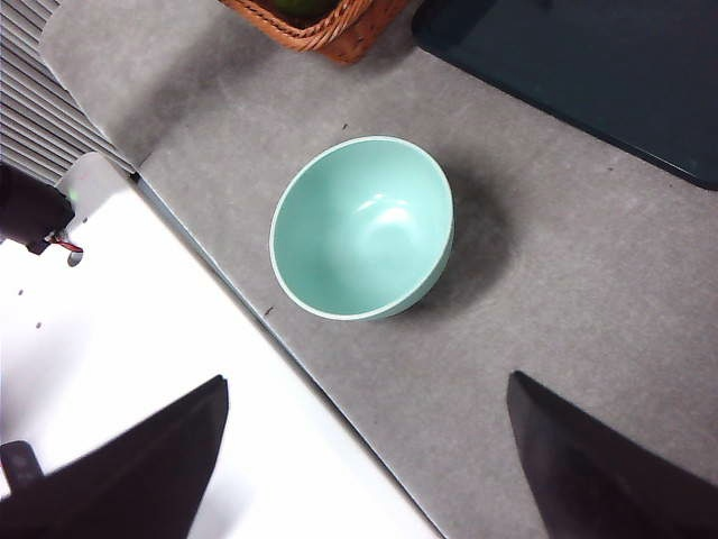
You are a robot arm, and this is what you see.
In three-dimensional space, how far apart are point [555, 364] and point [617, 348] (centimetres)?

About 3.4 cm apart.

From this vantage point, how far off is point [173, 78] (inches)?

Approximately 20.2 in.

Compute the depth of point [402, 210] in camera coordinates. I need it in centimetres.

Its depth is about 35.6 cm.

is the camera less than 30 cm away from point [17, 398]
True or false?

False

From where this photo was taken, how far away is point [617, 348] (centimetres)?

28.1 cm or so.

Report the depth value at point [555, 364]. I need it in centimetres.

It's roughly 29.0 cm from the lens.

